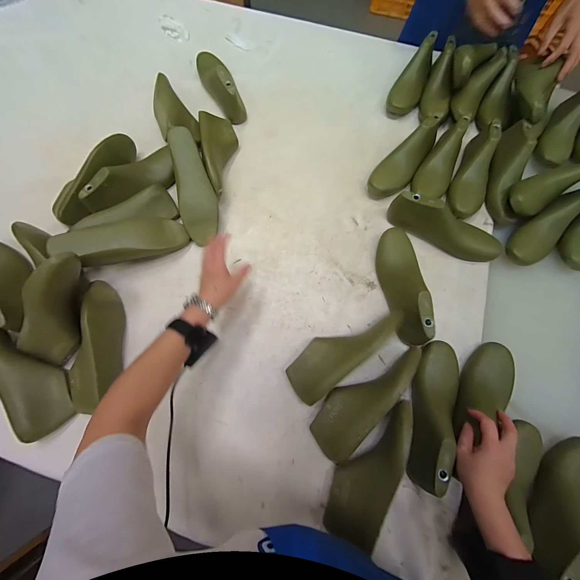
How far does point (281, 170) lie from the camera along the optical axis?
0.651 m

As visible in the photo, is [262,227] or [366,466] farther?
[262,227]

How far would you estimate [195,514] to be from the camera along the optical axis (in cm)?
43.5

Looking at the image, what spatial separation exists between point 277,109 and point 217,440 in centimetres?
83.6

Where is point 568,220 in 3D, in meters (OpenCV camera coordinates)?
(0.610, -0.152, 0.553)

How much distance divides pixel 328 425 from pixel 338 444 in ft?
0.106

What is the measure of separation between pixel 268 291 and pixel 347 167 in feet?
1.250

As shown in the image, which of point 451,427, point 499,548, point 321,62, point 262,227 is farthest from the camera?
point 321,62

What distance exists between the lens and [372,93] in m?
0.718

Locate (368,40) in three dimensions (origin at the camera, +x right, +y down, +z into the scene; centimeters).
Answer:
(24.5, -78.1, 79.2)

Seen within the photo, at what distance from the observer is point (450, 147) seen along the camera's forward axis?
0.584 metres

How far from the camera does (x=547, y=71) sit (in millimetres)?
592

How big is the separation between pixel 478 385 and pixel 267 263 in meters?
0.479

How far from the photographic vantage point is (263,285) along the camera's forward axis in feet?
1.841

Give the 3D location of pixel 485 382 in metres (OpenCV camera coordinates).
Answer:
(0.361, 0.170, 0.466)

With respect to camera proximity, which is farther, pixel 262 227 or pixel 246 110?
pixel 246 110

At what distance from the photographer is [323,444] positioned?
0.444 metres

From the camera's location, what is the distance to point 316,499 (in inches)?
17.63

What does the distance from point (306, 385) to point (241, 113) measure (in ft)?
2.280

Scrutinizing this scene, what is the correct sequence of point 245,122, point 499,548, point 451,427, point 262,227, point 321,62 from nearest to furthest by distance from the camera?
point 499,548, point 451,427, point 262,227, point 245,122, point 321,62

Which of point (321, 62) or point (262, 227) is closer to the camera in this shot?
point (262, 227)

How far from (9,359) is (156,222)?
360mm

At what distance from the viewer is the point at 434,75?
680 millimetres
